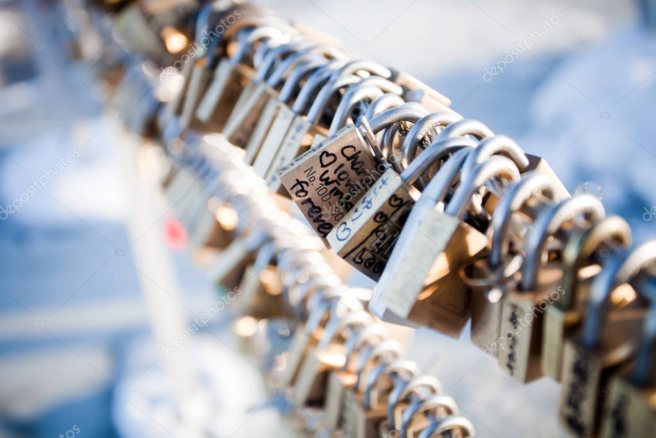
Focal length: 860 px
The direct distance between the padlock shackle seen at (512, 207) and the padlock seen at (391, 209) works out to 2in.
The brass padlock seen at (539, 284) lies at a distance from the spot at pixel (595, 332) of about 1in.
The camera is separated from the padlock shackle seen at (512, 207) by 12in.
A string stretched from the spot at pixel (304, 185) to the spot at pixel (229, 95) would measure 6in.
Relative to the camera, the padlock seen at (391, 209) sits at a depth of 14in.
The range from the camera to the brass padlock seen at (539, 284) is 12in.
The range from the camera to the spot at pixel (304, 185) is 15in.
